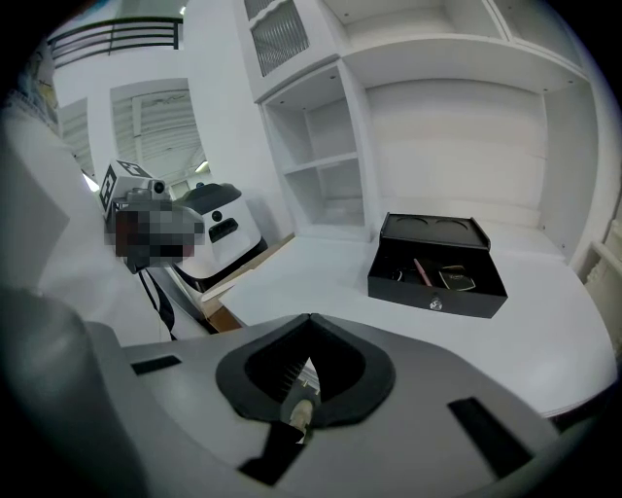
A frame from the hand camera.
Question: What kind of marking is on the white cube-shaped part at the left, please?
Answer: Black-and-white square markers

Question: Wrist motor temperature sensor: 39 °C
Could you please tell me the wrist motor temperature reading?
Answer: The wrist motor temperature reads 39 °C.

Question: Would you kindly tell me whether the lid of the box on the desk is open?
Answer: Yes, it is open

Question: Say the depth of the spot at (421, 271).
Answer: That's 26.1 cm.

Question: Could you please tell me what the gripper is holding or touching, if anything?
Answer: A pointed object with a light-coloured handle

